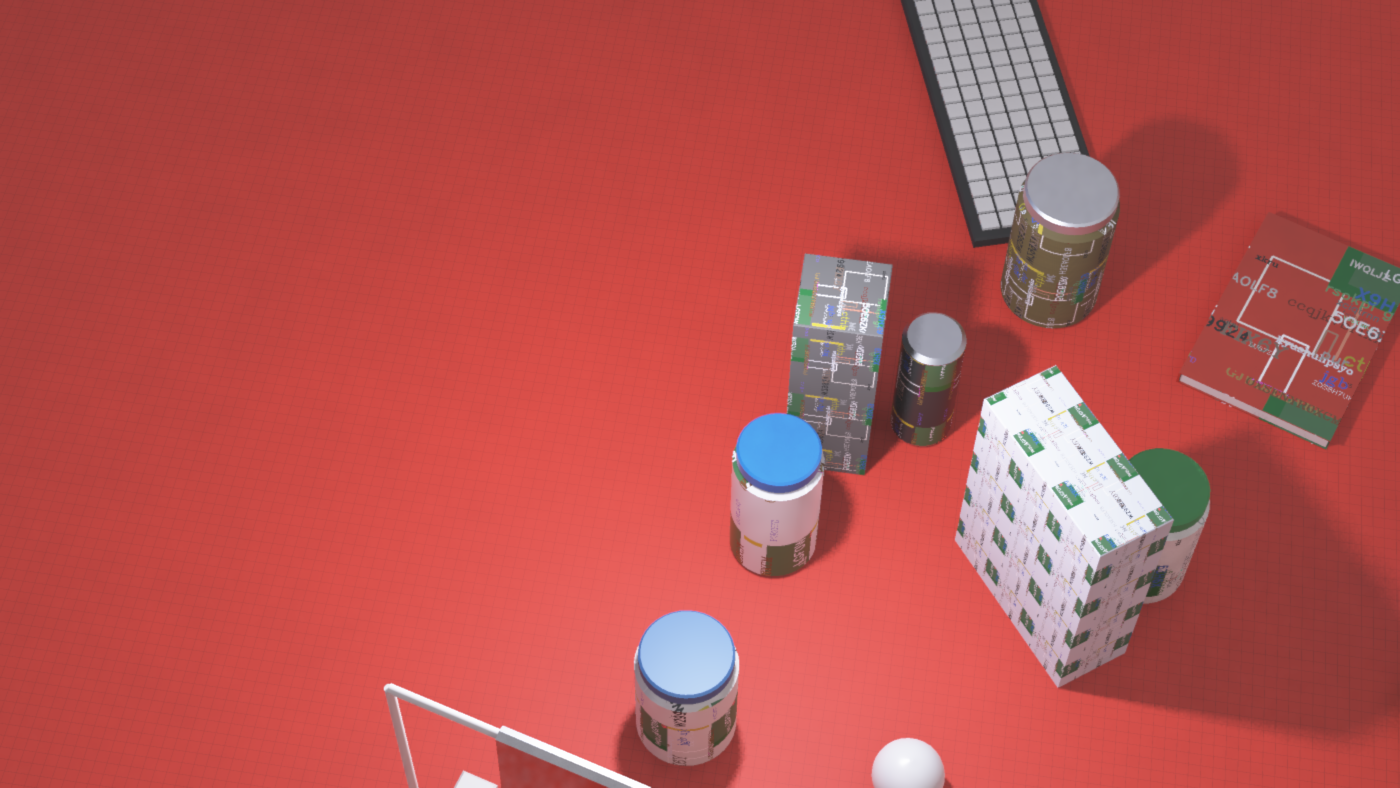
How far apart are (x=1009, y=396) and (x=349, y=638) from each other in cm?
57.4

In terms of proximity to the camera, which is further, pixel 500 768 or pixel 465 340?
pixel 465 340

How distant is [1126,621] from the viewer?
5.891 feet

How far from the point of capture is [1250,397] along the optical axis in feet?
6.480

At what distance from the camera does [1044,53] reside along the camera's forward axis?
86.07 inches

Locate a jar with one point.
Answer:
[775,494]

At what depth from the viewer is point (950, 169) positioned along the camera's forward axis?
2.125 meters

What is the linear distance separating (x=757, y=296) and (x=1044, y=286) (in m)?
0.259

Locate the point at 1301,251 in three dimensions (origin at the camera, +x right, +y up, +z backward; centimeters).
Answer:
(54.7, 13.0, -206.2)

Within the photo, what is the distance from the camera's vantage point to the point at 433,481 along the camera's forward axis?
1.939 metres

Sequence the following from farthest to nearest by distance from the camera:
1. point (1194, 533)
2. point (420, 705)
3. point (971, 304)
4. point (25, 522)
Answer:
1. point (971, 304)
2. point (25, 522)
3. point (1194, 533)
4. point (420, 705)

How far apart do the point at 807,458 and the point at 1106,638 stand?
0.918 feet

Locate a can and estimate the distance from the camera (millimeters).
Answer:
[927,378], 1869 millimeters

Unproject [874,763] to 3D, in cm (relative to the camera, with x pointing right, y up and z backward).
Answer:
(13.6, -28.7, -176.2)

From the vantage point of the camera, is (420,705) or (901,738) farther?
(901,738)

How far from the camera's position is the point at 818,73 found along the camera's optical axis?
2193 mm

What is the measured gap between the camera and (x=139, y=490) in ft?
6.339

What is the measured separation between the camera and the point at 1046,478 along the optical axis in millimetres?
1689

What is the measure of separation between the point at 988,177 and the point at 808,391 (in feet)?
1.209
